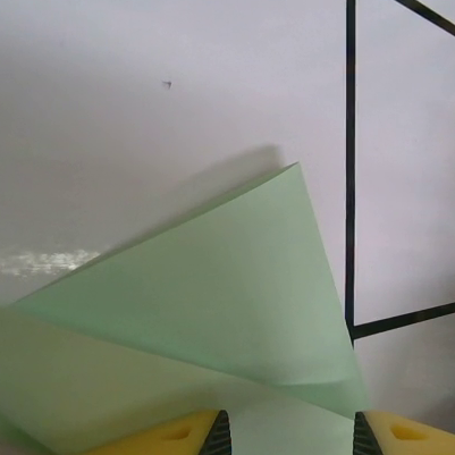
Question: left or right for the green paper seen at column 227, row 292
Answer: left

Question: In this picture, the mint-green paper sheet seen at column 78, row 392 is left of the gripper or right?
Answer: left

